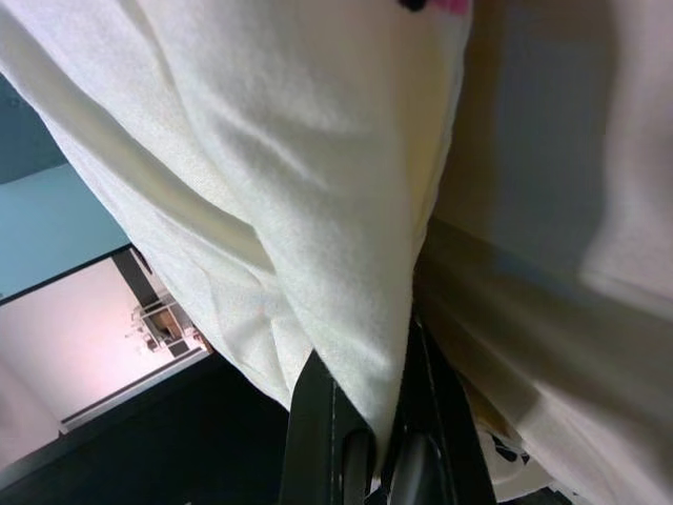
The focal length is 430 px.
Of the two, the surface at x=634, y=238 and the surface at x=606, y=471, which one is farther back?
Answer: The surface at x=606, y=471
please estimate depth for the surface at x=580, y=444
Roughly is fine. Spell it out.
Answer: Nine centimetres
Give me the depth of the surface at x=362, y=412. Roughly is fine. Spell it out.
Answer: Seven centimetres
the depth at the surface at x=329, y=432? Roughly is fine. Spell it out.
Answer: Seven centimetres
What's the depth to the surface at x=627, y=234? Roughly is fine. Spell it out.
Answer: Six centimetres
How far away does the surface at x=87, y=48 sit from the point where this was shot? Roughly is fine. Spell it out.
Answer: Eight centimetres
